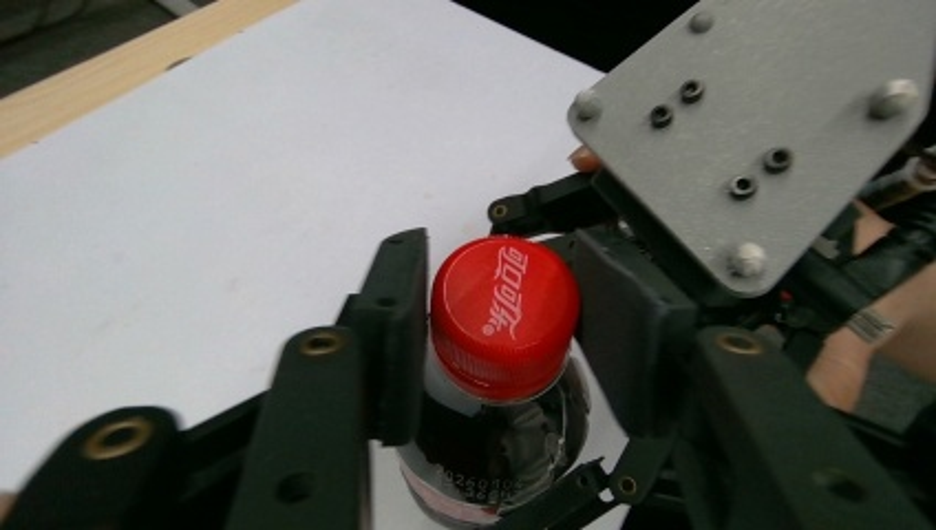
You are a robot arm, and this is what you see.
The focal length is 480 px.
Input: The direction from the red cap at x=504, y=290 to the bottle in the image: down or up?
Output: down
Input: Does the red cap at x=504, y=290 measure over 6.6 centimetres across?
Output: no
